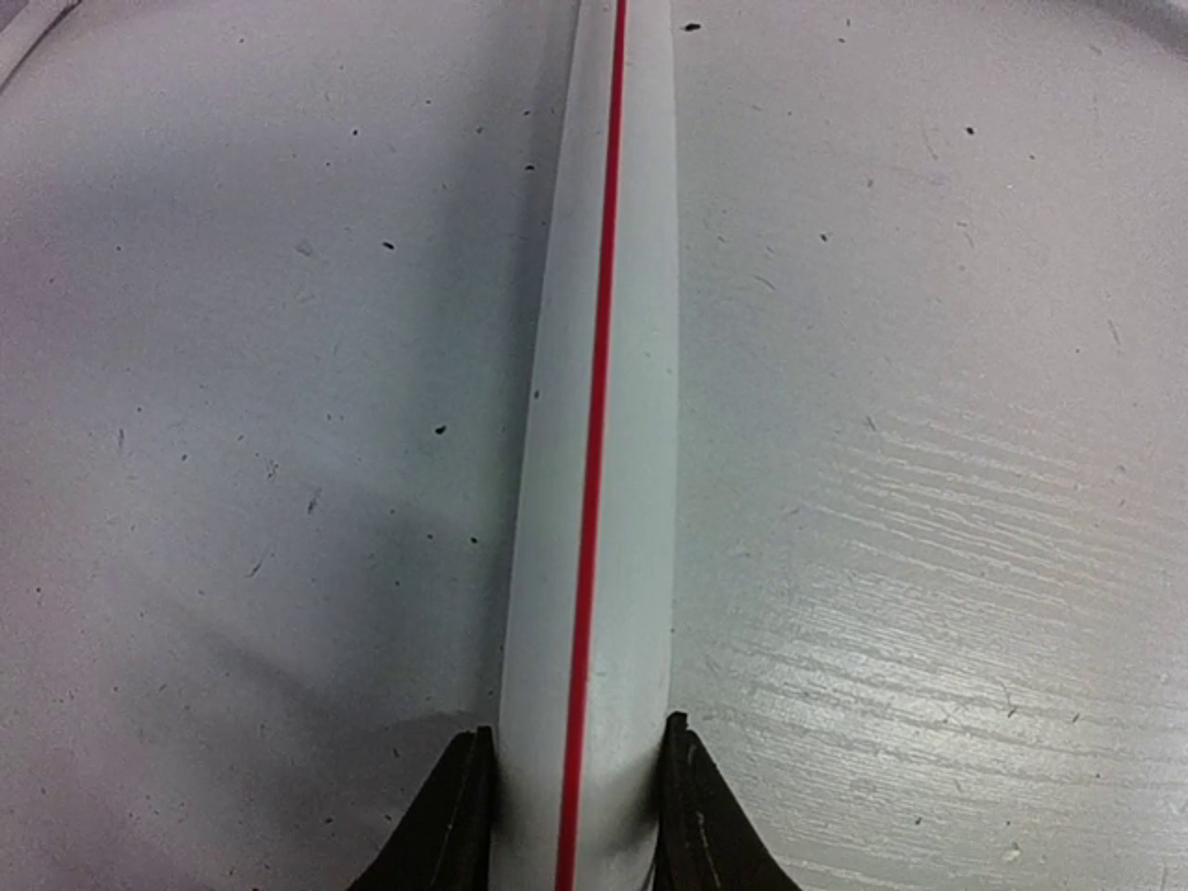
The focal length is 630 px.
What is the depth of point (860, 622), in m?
0.100
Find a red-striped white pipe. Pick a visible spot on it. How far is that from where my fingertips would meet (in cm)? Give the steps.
Where the fingertips would meet: at (580, 753), depth ≈ 9.4 cm
Red-striped white pipe: at (583, 706), depth ≈ 9.1 cm
Forward = object depth - fingertip depth = 9.1 - 9.4 = -0.3 cm
Right of the fingertips ≈ 0.1 cm
Down from the fingertips ≈ -1.0 cm
Total distance = sqrt(forward^2 + right^2 + down^2) = sqrt((-0.3)^2 + 0.1^2 + (-1.0)^2) = 1.0 cm
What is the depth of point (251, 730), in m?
0.102
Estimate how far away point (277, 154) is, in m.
0.159
